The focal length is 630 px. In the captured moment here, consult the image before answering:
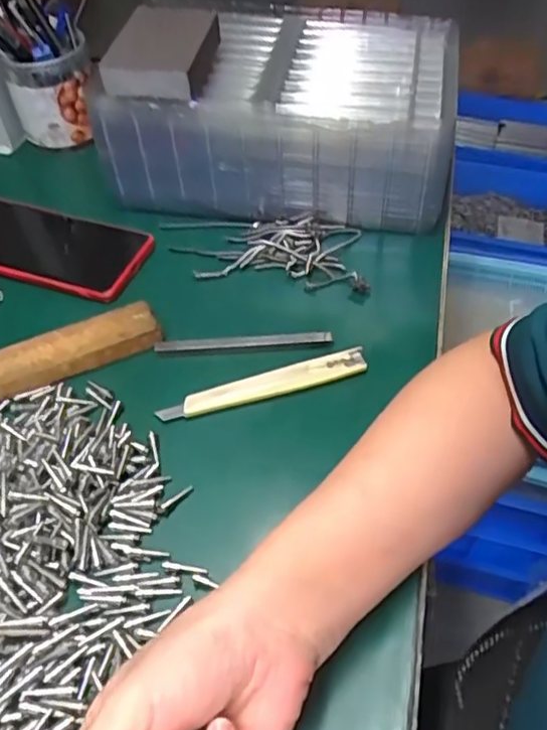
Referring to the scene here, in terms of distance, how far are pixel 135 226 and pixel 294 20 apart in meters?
0.21

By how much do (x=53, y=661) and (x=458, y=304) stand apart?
0.73 m

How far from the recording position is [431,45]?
20.42 inches

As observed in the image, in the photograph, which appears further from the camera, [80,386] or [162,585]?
[80,386]

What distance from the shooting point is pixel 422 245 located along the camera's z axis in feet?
1.67

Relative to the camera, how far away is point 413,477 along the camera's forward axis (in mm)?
312

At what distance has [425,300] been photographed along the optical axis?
511mm

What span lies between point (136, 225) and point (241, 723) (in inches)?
15.22

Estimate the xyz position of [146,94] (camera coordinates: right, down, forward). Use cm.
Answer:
(-9.2, -19.6, 45.2)

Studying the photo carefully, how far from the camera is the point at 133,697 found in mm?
235

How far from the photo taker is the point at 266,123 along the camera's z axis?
0.46m

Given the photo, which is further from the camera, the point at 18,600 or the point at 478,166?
the point at 478,166

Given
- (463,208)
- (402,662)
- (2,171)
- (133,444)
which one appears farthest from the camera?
(463,208)

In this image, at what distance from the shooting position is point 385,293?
50.1cm

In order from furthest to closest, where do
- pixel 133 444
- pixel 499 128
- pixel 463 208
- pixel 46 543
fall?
pixel 499 128, pixel 463 208, pixel 133 444, pixel 46 543

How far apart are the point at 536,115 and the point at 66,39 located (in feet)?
4.72

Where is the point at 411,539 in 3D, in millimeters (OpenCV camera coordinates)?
(67, 84, 307)

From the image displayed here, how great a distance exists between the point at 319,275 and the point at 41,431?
0.23m

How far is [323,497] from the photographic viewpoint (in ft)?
1.00

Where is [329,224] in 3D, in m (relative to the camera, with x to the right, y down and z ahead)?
(0.046, -0.117, 0.519)

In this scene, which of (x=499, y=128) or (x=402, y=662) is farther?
(x=499, y=128)

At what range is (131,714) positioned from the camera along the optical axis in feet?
0.76

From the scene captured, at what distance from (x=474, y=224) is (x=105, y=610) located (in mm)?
1344
